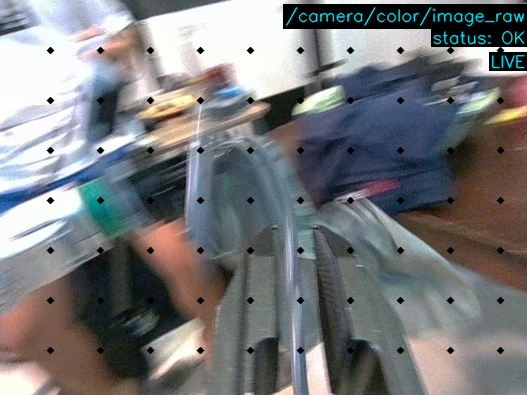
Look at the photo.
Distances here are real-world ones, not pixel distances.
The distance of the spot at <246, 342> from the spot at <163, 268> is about 79.8 centimetres.
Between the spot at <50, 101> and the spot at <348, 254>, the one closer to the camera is the spot at <348, 254>.
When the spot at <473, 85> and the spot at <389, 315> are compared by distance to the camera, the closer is the spot at <389, 315>.
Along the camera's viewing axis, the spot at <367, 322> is 6.8 centimetres out.
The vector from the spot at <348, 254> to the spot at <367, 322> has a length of 1.9 centimetres.
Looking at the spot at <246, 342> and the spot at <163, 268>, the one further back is the spot at <163, 268>.
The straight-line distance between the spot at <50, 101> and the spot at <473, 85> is 89.0 centimetres.
